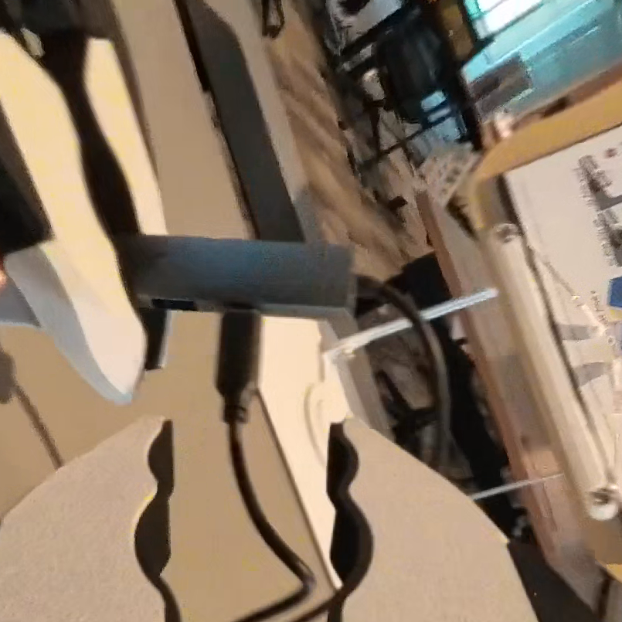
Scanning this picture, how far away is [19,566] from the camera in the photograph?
76 millimetres

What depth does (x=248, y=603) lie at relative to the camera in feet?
0.975

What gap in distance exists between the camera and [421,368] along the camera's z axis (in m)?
3.913

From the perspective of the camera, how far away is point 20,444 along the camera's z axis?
0.224 metres

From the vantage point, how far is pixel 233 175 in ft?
1.732

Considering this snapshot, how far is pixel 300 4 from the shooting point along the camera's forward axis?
15.929 ft
